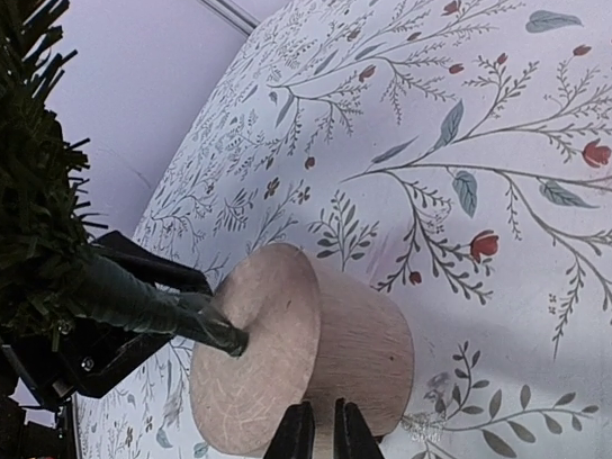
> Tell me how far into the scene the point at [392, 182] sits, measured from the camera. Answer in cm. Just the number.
18
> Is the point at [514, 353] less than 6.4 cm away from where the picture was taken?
No.
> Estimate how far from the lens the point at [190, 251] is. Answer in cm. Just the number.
34
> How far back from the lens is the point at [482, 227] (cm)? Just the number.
13
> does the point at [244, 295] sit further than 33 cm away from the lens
No.
